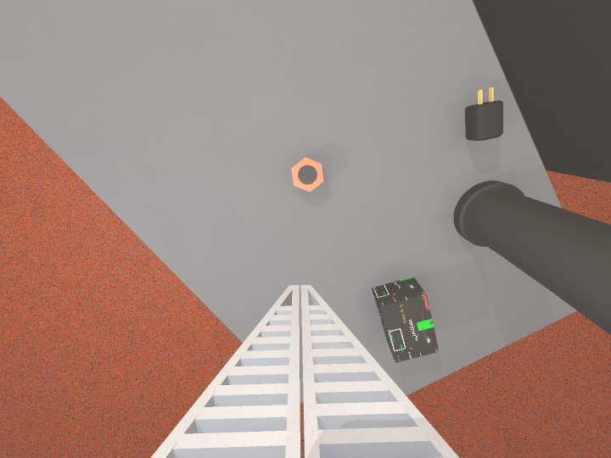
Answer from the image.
the surface at (250, 130) forward distance from tips along the gripper's axis: 0.27m.
the surface at (143, 51) lateral displacement relative to the gripper: 0.18m left.
TCP aim correction toward the plug located at (484, 118): 0.21m right, then 0.08m up.
the nut located at (311, 183) distance from fingertips: 0.25m.
the box located at (406, 319) left/right of gripper: Right.
Aim at the surface at (301, 58) image vertical direction: Up.
the box located at (406, 319) forward offset from the fingertips along the gripper's axis: 0.20m.
left-right and up-down from the gripper's centerline to the surface at (250, 130): 0.06m left, then 0.07m up.
